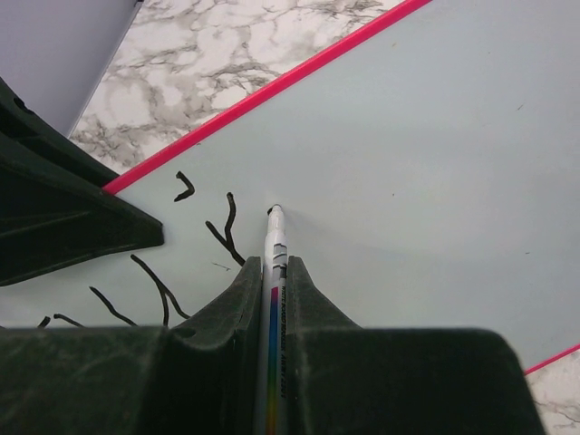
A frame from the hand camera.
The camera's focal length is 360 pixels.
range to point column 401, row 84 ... 16.8 centimeters.
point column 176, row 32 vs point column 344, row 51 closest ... Point column 344, row 51.
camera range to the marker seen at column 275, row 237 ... 15.7 centimeters.
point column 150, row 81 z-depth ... 56.2 centimeters.
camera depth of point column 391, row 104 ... 17.1 centimeters.
